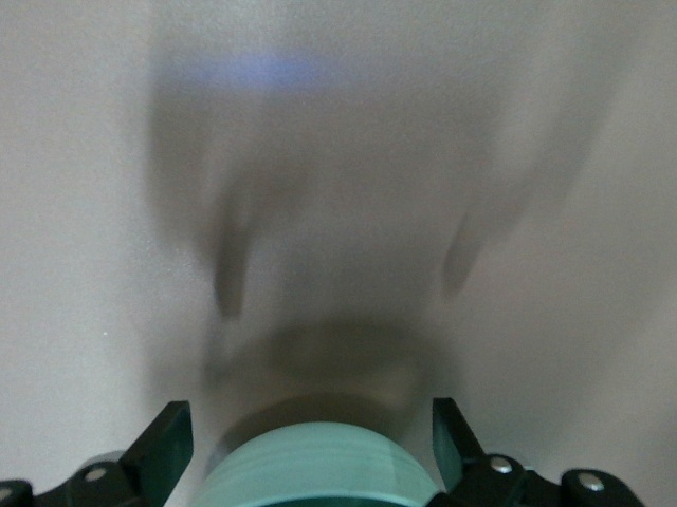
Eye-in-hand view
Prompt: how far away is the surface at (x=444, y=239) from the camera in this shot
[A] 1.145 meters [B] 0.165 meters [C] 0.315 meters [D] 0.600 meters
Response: [B] 0.165 meters

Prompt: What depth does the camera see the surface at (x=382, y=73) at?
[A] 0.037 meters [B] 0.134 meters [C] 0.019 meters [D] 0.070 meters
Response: [B] 0.134 meters

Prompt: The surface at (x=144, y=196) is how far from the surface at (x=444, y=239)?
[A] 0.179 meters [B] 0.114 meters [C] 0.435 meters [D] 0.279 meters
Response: [B] 0.114 meters

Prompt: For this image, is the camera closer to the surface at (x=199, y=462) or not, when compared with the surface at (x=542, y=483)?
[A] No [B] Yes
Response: [A] No

